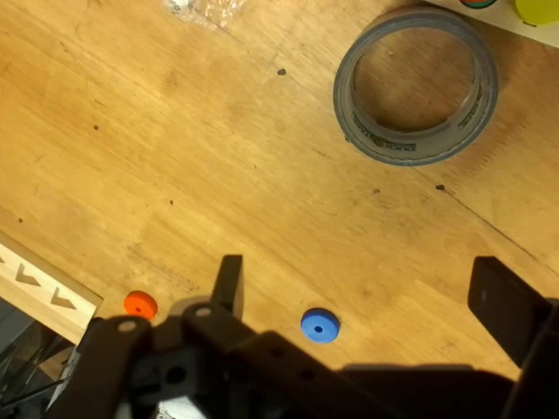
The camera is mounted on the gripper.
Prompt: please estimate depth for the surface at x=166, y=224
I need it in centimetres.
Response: Approx. 41.7 centimeters.

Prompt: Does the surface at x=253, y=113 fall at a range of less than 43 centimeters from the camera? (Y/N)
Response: Y.

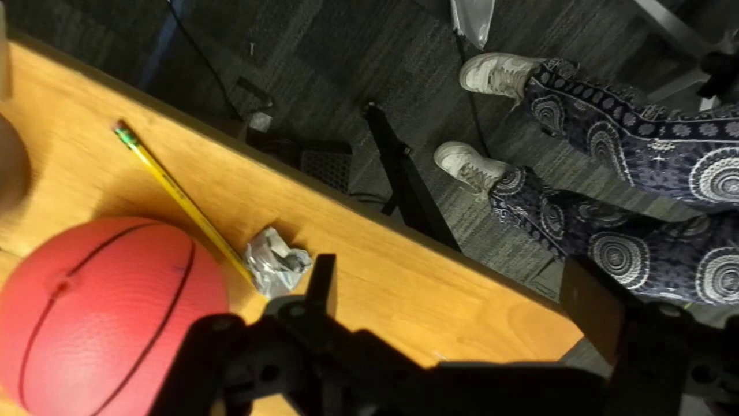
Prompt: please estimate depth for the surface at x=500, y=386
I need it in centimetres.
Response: Approx. 8.9 centimeters.

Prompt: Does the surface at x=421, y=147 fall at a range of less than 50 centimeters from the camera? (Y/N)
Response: N.

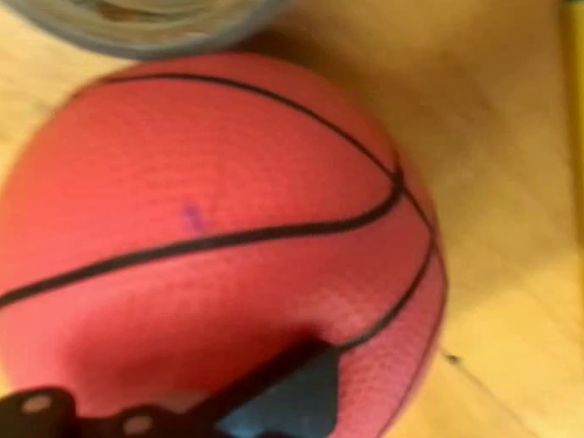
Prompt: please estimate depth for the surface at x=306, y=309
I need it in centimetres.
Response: Approx. 13.0 centimeters.

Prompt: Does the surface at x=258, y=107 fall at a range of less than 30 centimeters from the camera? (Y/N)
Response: Y.

